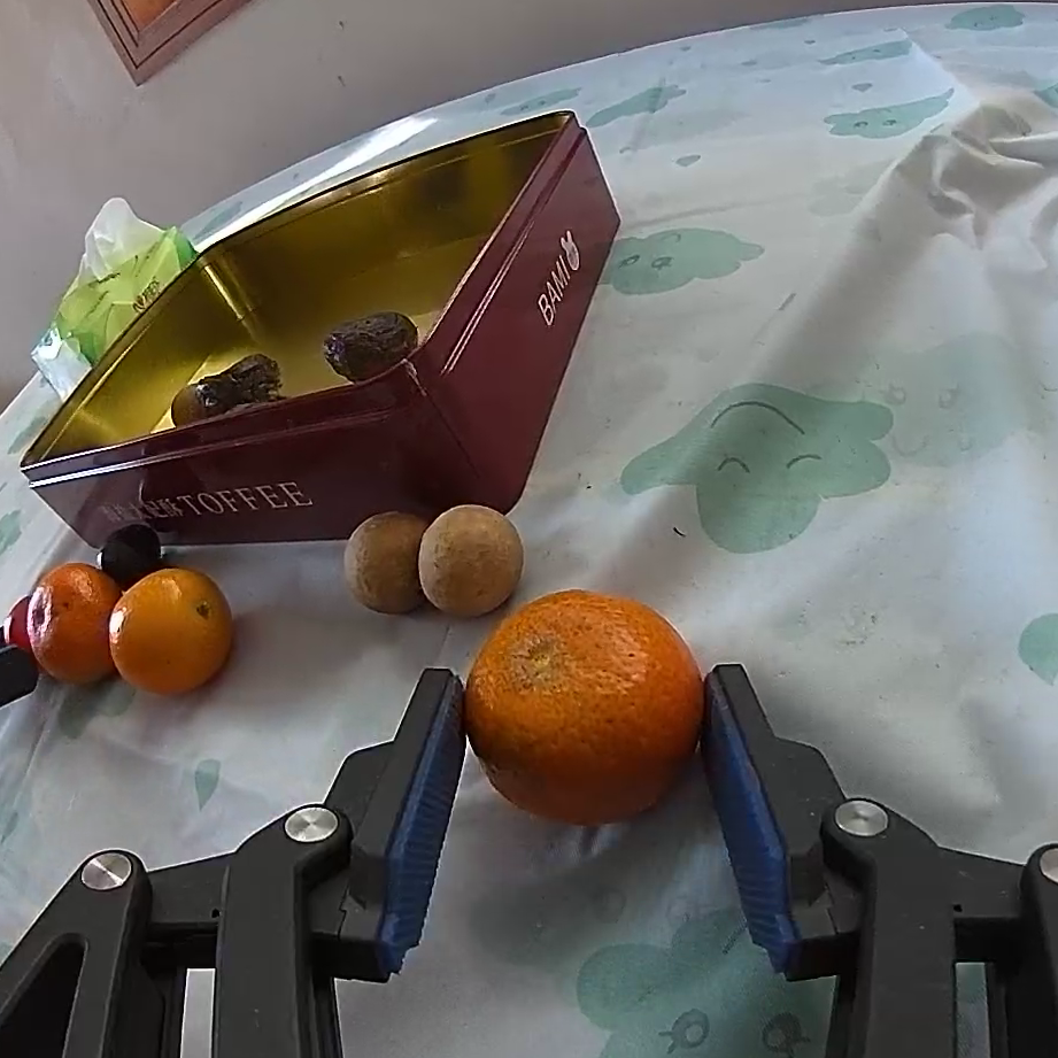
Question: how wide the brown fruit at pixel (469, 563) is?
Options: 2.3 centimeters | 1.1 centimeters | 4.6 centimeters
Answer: 2.3 centimeters

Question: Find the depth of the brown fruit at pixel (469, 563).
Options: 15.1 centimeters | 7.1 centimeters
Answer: 15.1 centimeters

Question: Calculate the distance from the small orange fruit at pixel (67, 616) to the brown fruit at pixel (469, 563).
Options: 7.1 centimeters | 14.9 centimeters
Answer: 14.9 centimeters

